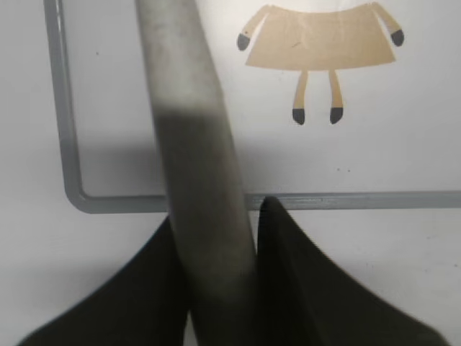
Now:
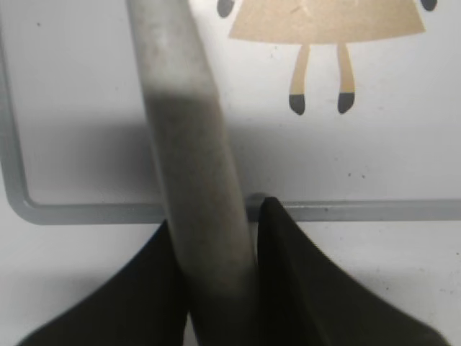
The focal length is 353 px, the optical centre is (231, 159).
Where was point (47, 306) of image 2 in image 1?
[91, 283]
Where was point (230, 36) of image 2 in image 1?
[246, 64]
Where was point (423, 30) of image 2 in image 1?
[395, 60]
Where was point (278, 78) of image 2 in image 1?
[283, 96]
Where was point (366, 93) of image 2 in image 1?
[351, 107]
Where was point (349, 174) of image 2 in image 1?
[340, 171]
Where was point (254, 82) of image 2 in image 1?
[265, 99]
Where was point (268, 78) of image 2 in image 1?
[275, 96]
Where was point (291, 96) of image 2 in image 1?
[294, 110]
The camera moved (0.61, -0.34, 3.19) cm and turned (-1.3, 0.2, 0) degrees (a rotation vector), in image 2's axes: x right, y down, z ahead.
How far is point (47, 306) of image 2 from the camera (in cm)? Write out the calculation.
Same point in image 1: (91, 283)
Lens distortion: small
Corrected for the turn = (91, 283) rotated by (1.3, -0.2, 0) degrees = (91, 274)
Parallax in x = 91 - 47 = 44 px
Pixels from centre = 91 - 231 = -140 px
Depth = (focal length * move right - pixels from centre * move ahead) / parallax = (353 * 0.61 - (-140) * 3.19) / 44 = (215.33 - (-446.6)) / 44 = 661.93 / 44 = 15.0 cm
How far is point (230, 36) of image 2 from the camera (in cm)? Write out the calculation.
Same point in image 1: (246, 64)
Lens distortion: small
Corrected for the turn = (246, 64) rotated by (1.3, -0.2, 0) degrees = (245, 55)
Parallax in y = 55 - 36 = 19 px
Pixels from centre = 55 - 159 = -104 px
Depth = (focal length * move down - pixels from centre * move ahead) / parallax = (353 * (-0.34) - (-104) * 3.19) / 19 = (-120.02 - (-331.76)) / 19 = 211.74 / 19 = 11.1 cm
